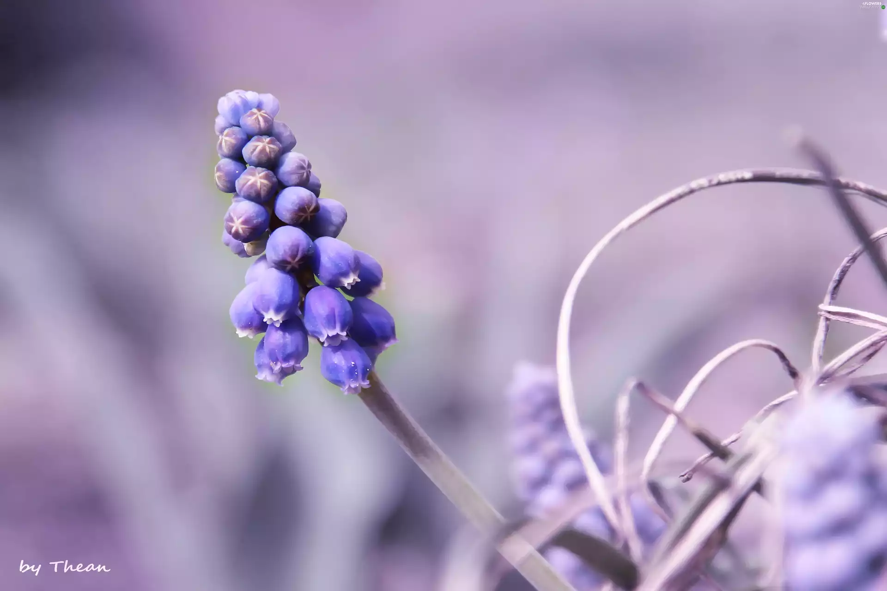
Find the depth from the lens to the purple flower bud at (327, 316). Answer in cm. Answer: Roughly 9.6 cm
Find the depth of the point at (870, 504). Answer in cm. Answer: Roughly 6.0 cm
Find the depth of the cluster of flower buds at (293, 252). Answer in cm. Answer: Roughly 9.8 cm
